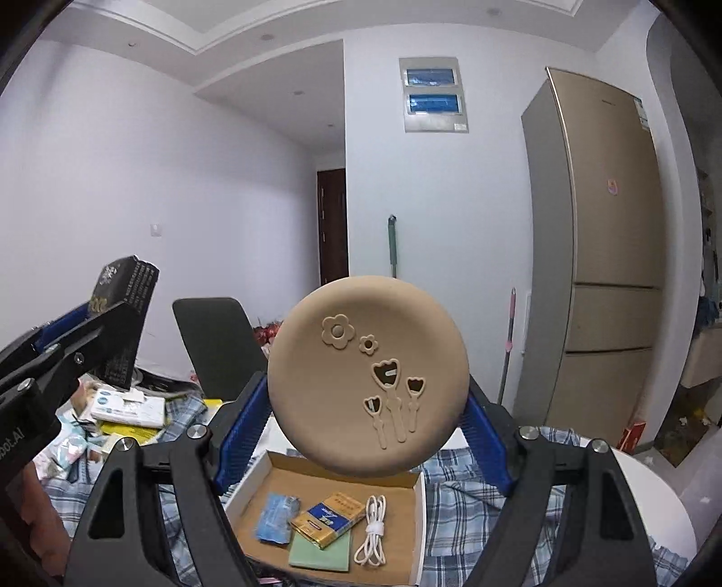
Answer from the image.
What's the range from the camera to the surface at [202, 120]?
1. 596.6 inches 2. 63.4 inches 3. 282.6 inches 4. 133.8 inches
2.
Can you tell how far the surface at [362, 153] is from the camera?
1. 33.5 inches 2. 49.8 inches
2.
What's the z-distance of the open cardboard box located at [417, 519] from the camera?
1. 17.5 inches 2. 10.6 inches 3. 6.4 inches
2.
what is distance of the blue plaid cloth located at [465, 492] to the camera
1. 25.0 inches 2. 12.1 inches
2.
